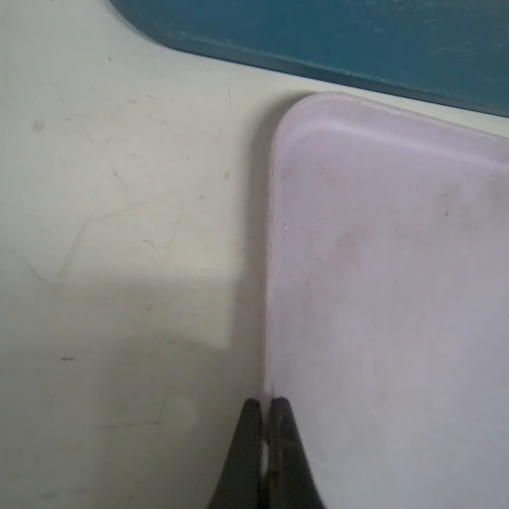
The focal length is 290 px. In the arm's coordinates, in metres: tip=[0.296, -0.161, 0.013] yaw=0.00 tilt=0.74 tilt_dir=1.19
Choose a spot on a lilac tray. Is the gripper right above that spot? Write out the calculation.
Lilac tray: at (459, 246)
Where the gripper would land: (259, 408)
Offset right in the image ≈ 0.094 m
Offset up in the image ≈ 0.057 m
Image right, in the arm's axes = (cos(yaw), sin(yaw)) = (cos(0.00), sin(0.00)) = (1.000, 0.000)
Image up, in the arm's axes = (-sin(yaw), cos(yaw)) = (0.000, 1.000)
Move = offset right × image right + offset up × image up = 0.094 × (1.000, 0.000) + 0.057 × (0.000, 1.000) = (0.094, 0.057) m
New position = tip + move = (0.296, -0.161) + (0.094, 0.057) = (0.390, -0.104) m
Length of the move = √(0.094² + 0.057²) = 0.110 m
Lined up (within 0.02 m)? 0.110 ≥ 0.02, so no
